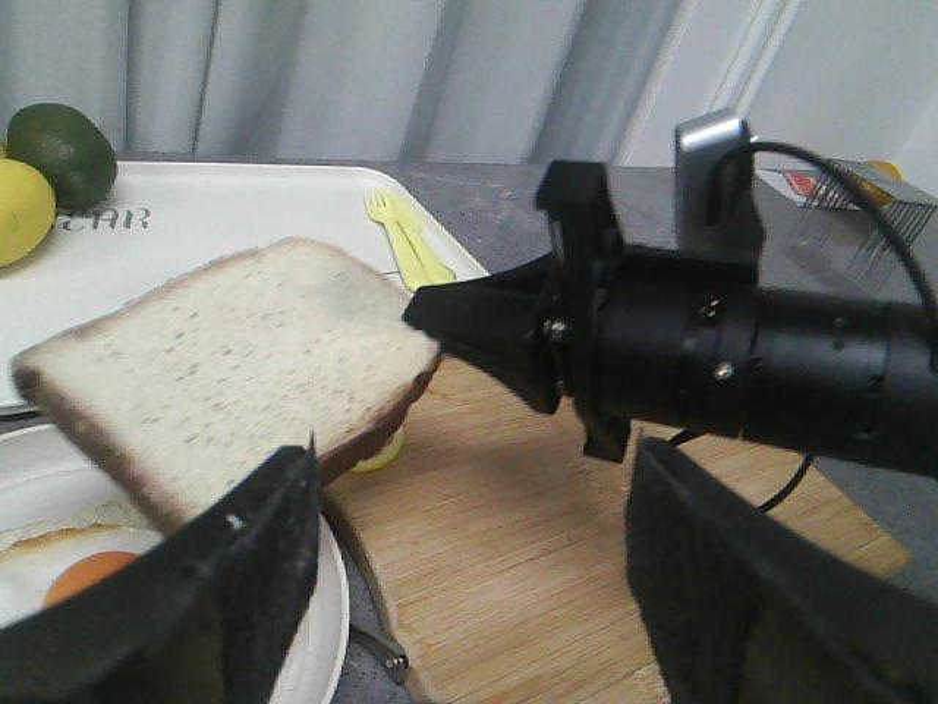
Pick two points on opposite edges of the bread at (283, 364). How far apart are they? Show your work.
True span ≈ 12.2 cm
Opposite edges: (90, 456), (401, 309)
Span in the image = √((401 - 90)² + (456 - 309)²) = 344 px
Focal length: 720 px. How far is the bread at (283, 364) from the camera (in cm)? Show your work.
Distance = focal length · true span / span in the image = 720 · 12.2 / 344 = 25.5 cm
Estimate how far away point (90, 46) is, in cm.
56.3
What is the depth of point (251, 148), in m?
0.72
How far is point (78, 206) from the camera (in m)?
0.51
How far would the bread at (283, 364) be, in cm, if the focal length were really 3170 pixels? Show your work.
Distance = focal length · true span / span in the image = 3170 · 12.2 / 344 = 112.4 cm
